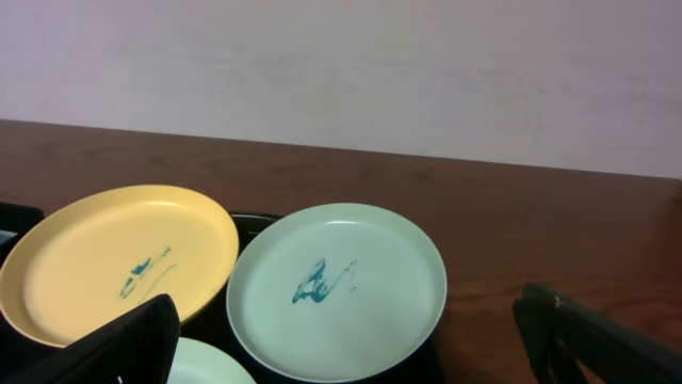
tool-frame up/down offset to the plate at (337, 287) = down 15 cm
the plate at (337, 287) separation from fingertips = 24 cm
